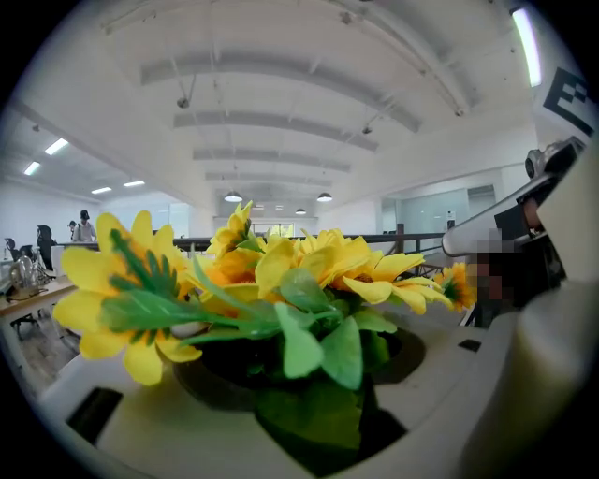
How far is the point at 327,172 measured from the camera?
16.939 ft

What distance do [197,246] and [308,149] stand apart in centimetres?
431.9

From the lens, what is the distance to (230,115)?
2.348 metres

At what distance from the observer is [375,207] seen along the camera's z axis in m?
4.359

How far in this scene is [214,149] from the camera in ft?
11.007

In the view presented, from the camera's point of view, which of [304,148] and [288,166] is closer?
[304,148]

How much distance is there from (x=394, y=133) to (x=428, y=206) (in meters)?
2.740

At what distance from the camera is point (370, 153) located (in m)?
3.964

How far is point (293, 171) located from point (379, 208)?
3.380m

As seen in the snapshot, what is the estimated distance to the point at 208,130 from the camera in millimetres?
2567

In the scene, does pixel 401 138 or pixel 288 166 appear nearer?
pixel 401 138

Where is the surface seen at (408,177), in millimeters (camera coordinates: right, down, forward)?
(2742, -1539, 2959)

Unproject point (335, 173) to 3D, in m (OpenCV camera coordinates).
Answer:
(1.341, -2.517, 5.222)

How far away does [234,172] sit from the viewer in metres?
4.637

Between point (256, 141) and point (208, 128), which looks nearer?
point (208, 128)

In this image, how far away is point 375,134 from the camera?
3.009m

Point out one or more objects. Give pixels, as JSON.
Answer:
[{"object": "flowers", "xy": [289, 282]}]

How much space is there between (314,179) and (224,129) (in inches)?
153.33
